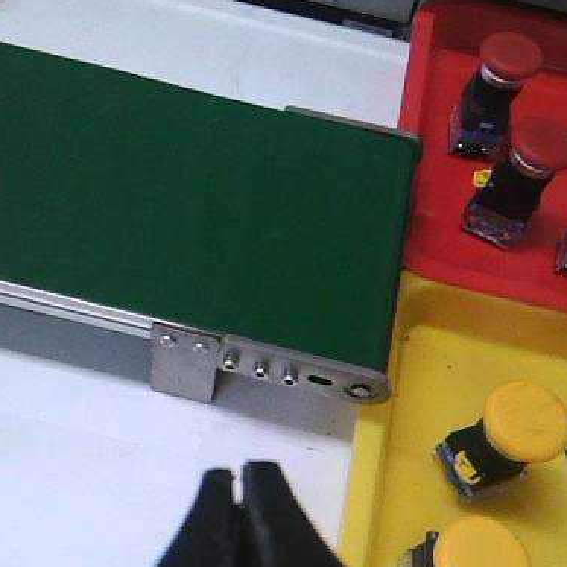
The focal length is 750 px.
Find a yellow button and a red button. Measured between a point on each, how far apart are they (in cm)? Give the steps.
Yellow button: pixel (481, 561), depth ≈ 29.2 cm
Red button: pixel (508, 55), depth ≈ 44.9 cm
Gap in the image plane ≈ 26.0 cm
Depth gap = 44.9 - 29.2 = 15.7 cm
Distance = √(gap in the image plane² + depth gap²) = √(26.0² + 15.7²) = 30.4 cm
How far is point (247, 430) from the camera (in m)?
0.395
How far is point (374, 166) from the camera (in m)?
0.403
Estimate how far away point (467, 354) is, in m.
0.428
